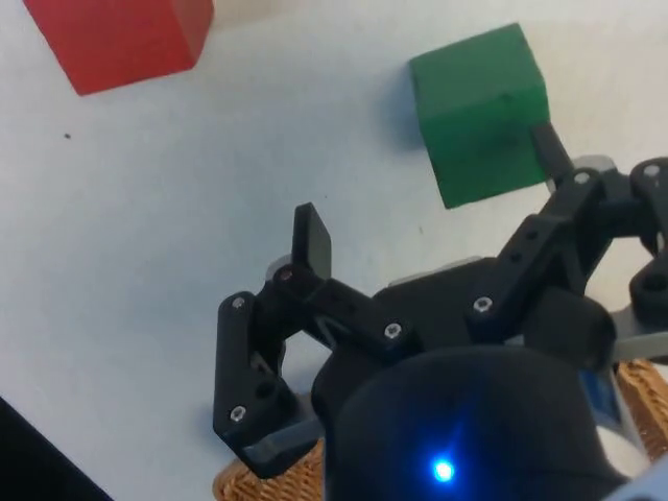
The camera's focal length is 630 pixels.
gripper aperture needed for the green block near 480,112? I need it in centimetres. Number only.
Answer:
4.8
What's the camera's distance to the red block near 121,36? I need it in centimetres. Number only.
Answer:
22.5
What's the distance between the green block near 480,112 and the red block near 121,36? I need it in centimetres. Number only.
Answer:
13.4
